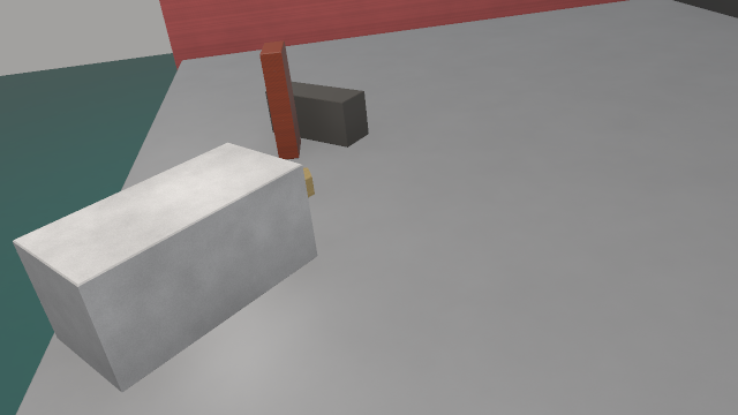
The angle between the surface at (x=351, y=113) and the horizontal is 90°.
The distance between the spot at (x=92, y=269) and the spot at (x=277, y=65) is 28.4 cm.
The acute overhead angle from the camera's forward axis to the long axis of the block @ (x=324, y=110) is 52°.
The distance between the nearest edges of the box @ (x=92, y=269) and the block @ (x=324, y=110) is 15.8 cm.
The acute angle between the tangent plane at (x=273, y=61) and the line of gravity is 0°.
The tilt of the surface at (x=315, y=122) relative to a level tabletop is 90°.
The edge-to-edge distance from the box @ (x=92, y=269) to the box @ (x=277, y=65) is 12.3 cm.
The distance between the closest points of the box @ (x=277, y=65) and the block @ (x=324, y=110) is 0.8 cm.
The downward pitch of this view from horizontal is 29°.
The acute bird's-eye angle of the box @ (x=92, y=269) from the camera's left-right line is 50°.
